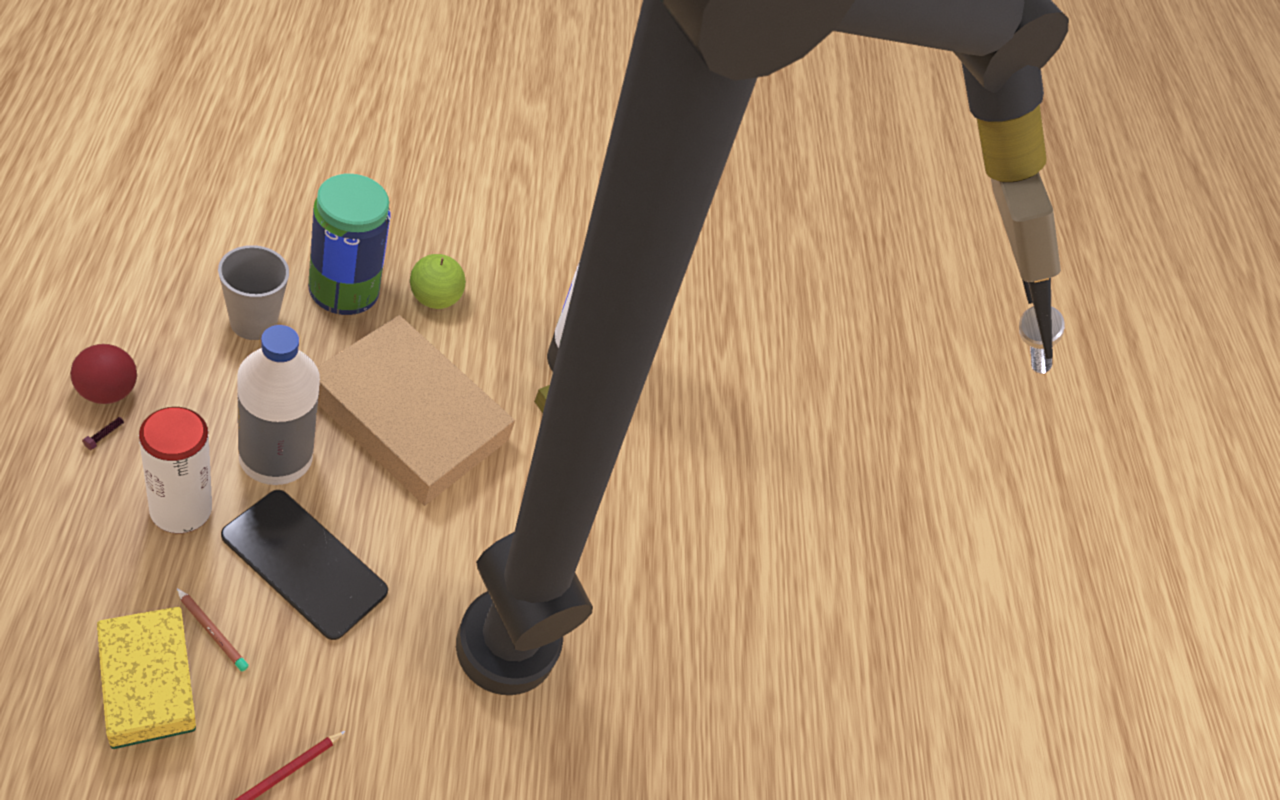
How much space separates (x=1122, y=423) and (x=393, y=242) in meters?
0.951

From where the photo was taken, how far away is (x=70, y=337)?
42.52 inches

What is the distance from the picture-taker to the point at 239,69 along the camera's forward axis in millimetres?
1354

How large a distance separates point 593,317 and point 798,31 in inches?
8.07

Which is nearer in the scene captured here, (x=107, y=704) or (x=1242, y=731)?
(x=107, y=704)

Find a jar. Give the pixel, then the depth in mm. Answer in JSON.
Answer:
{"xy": [348, 243], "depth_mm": 1091}

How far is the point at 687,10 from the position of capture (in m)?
0.397

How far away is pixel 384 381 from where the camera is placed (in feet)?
3.627

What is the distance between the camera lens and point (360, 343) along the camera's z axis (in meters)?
1.124

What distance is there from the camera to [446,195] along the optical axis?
4.364 ft

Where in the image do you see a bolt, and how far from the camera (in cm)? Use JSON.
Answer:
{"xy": [1035, 340], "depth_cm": 97.1}

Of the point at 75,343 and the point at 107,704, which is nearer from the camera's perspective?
the point at 107,704

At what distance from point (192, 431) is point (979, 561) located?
0.834 metres

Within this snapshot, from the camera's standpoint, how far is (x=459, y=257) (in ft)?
4.198

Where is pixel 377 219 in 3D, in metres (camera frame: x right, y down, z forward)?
(-0.258, -0.178, 1.086)

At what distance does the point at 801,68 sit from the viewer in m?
1.692

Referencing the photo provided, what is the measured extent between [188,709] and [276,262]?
44.8 cm

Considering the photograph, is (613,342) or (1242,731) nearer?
(613,342)

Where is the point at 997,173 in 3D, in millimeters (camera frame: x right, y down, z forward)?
(286, -181, 882)
